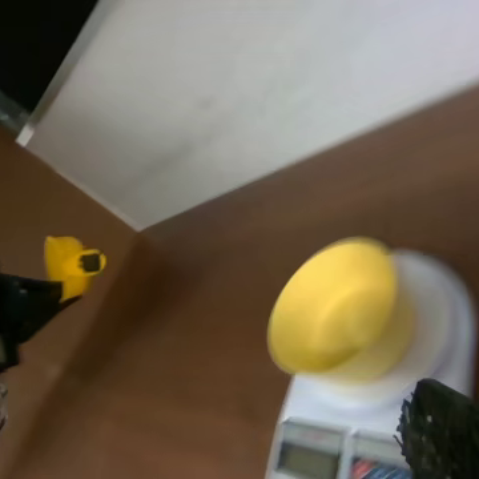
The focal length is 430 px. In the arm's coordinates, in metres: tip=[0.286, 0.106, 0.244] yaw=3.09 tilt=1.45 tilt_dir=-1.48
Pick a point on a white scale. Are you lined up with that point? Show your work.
White scale: pixel (338, 419)
Spot straight below the gripper: right of the picture
Error right in the picture ≈ -0.102 m
Error up in the picture ≈ 0.141 m
Picture right, in the arm's axes = (cos(yaw), sin(yaw)) = (cos(3.09), sin(3.09)) = (-0.999, 0.052)
Picture up, in the arm's axes = (-sin(yaw), cos(yaw)) = (-0.052, -0.999)
Move = error right × picture right + error up × picture up = -0.102 × (-0.999, 0.052) + 0.141 × (-0.052, -0.999) = (0.095, -0.146) m
New position = tip + move = (0.286, 0.106) + (0.095, -0.146) = (0.381, -0.040) m
Distance to move = √(0.095² + (-0.146)²) = 0.174 m
Lined up (within 0.02 m)? 0.174 ≥ 0.02, so no
